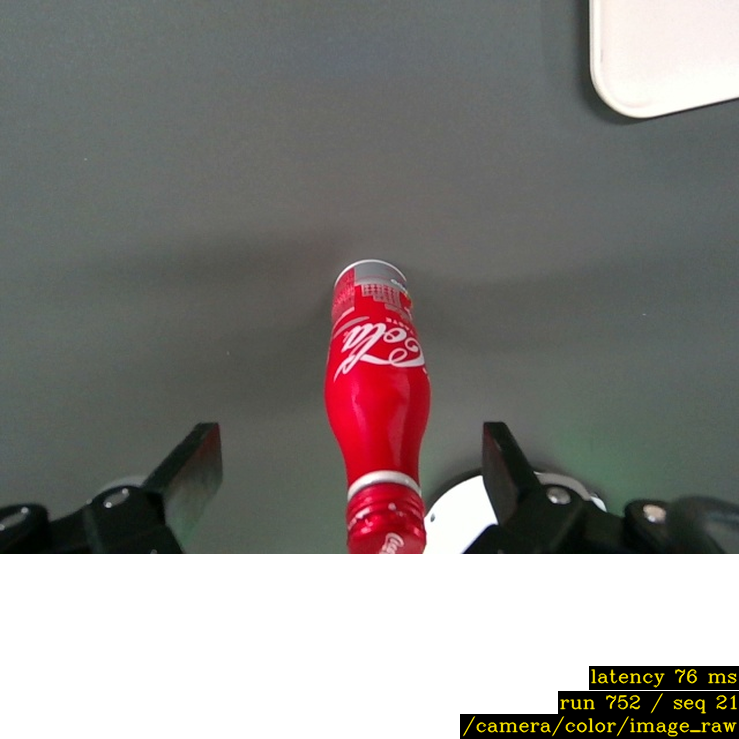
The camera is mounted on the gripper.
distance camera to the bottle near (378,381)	18.6 cm
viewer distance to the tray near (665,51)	24.8 cm
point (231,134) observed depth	25.8 cm
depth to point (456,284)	30.8 cm
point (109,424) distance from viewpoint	34.6 cm
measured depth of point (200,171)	26.6 cm
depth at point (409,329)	23.1 cm
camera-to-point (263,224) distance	28.3 cm
